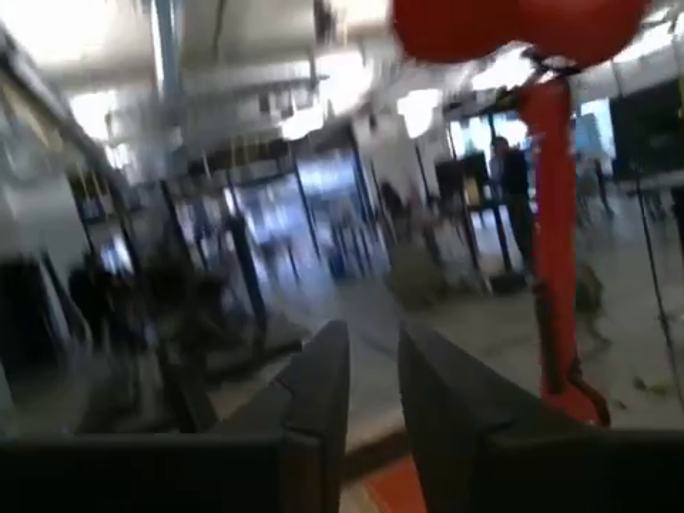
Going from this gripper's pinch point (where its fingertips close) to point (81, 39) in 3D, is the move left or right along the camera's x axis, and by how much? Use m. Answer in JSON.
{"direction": "left", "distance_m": 2.160}

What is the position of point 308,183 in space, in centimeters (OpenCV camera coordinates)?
(-37.3, -80.8, 511.0)

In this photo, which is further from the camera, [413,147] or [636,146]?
[413,147]

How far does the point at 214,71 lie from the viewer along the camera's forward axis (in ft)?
14.791

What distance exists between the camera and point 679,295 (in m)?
3.341

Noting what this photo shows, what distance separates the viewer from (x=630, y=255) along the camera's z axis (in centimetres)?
452.6

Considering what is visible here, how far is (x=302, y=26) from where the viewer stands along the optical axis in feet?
14.490

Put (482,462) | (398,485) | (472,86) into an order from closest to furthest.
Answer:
1. (482,462)
2. (398,485)
3. (472,86)

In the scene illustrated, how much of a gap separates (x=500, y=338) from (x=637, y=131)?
66.54 inches

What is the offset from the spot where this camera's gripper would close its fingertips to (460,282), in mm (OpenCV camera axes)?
(1287, 269, 4974)

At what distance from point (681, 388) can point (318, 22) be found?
13.631 ft

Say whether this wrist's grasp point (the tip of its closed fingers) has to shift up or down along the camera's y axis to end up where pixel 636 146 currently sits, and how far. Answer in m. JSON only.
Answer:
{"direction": "up", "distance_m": 0.685}

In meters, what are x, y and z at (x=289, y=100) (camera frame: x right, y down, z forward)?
(-0.561, -1.672, 4.959)

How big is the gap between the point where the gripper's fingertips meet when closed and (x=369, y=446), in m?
0.854

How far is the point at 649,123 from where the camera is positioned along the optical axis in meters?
2.706

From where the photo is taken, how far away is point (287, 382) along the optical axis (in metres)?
0.072

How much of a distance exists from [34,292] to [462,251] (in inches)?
175.87

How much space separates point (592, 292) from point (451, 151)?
2419 millimetres

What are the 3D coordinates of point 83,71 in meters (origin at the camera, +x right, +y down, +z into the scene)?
(-2.289, -1.633, 4.027)

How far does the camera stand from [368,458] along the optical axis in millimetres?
856

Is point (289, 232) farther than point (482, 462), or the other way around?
point (289, 232)

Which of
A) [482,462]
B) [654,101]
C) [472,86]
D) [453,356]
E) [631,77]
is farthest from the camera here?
[472,86]

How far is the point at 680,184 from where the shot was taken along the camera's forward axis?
2.612m

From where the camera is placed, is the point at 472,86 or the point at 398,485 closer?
the point at 398,485

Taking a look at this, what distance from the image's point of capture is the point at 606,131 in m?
2.989

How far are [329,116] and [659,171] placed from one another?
3231mm

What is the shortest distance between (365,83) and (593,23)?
197.18 inches
